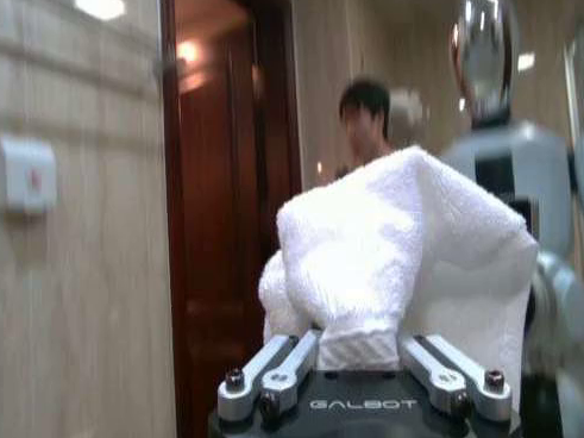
how far between the spot at 30,258 and the spot at 5,136
Options: 14.4 inches | 52.1 inches | 7.5 inches | 27.3 inches
-> 7.5 inches
how far between the spot at 105,255 and the spot at 106,337
Options: 5.8 inches | 3.0 inches | 1.5 inches | 0.8 inches
-> 5.8 inches
how far between the spot at 41,317 and the spot at 157,426
Options: 15.1 inches | 32.6 inches | 70.6 inches
-> 15.1 inches
As seen in the photo, which lies farther from the camera: the spot at 106,337 or the spot at 5,136?
Options: the spot at 106,337 | the spot at 5,136
-> the spot at 106,337
So how far away from us is the spot at 30,258 in this picture?
Options: 60.2 inches | 33.4 inches
-> 33.4 inches
The spot at 41,317 — depth?
Options: 117.9 inches | 63.2 inches | 33.8 inches
-> 33.8 inches
From the camera, how far is the spot at 157,426?
Options: 42.7 inches | 20.6 inches | 29.6 inches | 14.3 inches
-> 42.7 inches
Find the depth of the spot at 82,4.
Options: 69.0 inches | 11.8 inches | 38.3 inches | 21.3 inches
-> 38.3 inches
